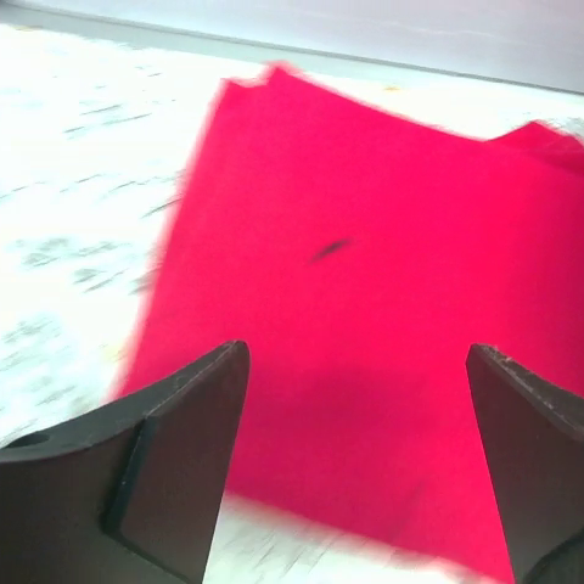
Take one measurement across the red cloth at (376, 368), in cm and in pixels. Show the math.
Real span ≈ 21.4 cm
Edges: (327, 524), (450, 135)
Apparent span = √((450 − 327)² + (524 − 135)²) = 408 px
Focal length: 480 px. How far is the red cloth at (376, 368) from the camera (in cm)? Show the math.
Depth = focal length × real span ÷ apparent span = 480 × 21.4 ÷ 408 = 25.2 cm
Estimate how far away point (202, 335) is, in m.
0.24
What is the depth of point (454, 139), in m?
0.27
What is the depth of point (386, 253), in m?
0.25
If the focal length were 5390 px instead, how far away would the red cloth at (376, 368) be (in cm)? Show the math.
Depth = focal length × real span ÷ apparent span = 5390 × 21.4 ÷ 408 = 282.7 cm
